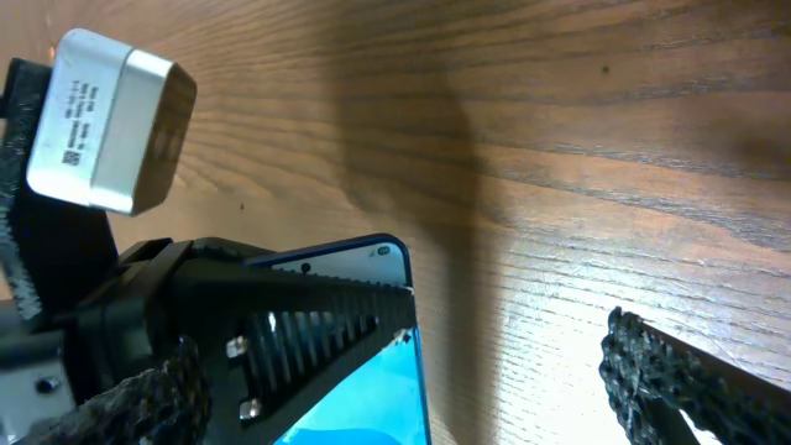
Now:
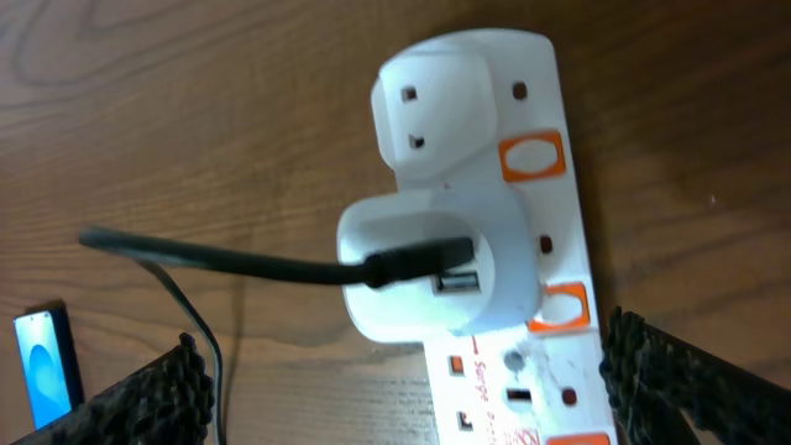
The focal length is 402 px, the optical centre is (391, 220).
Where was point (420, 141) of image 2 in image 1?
out of view
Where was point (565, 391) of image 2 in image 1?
out of view
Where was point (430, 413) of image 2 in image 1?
out of view
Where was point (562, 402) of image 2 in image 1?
out of view
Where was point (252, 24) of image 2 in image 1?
out of view
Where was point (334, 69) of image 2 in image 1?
out of view
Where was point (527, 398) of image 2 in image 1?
out of view
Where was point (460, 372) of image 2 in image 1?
out of view
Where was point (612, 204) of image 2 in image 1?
out of view
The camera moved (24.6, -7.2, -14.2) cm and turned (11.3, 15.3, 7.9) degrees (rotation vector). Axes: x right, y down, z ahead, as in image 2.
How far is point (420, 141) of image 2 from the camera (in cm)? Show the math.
In image 1: out of view, so can't triangulate
Estimated depth ≈ 15.6 cm
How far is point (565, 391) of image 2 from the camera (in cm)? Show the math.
In image 1: out of view, so can't triangulate
Estimated depth ≈ 14.4 cm
